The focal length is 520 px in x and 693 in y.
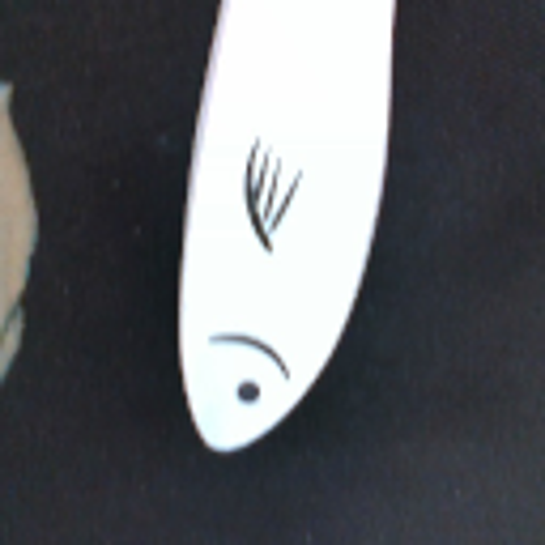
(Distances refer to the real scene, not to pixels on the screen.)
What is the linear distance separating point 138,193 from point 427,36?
0.064 metres

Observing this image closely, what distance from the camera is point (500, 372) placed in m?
0.127

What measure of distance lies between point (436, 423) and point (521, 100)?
6.4 cm

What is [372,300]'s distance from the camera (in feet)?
0.398

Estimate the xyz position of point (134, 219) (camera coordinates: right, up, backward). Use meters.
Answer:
(-0.031, 0.010, -0.116)

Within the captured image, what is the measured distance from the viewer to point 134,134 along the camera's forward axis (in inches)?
4.26

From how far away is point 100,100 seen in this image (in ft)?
0.346

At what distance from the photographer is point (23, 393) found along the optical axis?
137mm

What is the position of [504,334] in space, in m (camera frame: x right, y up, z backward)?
(0.055, -0.010, -0.123)

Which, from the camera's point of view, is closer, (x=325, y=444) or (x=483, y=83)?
(x=483, y=83)

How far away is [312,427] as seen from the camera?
13.7 centimetres

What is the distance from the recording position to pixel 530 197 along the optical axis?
0.360ft

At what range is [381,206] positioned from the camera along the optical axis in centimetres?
11.2

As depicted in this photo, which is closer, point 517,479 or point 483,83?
point 483,83

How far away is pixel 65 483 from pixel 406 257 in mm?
107

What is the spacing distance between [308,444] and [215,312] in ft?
0.170

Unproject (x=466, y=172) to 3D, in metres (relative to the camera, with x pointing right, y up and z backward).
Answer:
(0.040, 0.016, -0.108)

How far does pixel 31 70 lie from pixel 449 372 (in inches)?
4.18

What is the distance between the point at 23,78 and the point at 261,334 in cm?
6.1

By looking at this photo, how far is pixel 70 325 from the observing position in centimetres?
12.8
